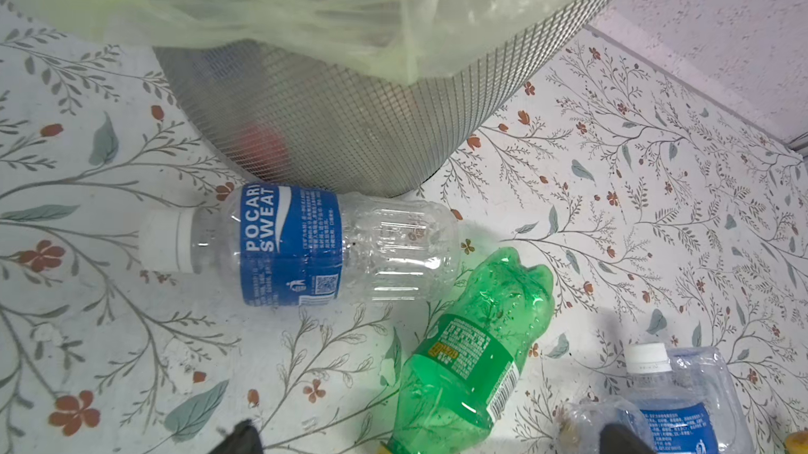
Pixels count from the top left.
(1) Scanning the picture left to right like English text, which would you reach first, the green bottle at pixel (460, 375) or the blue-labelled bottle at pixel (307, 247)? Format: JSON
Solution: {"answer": "the blue-labelled bottle"}
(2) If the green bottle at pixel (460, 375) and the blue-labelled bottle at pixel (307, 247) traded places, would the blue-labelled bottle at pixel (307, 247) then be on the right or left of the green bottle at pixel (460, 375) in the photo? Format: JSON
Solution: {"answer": "right"}
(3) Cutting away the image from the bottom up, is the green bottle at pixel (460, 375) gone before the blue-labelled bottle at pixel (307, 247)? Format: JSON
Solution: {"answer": "yes"}
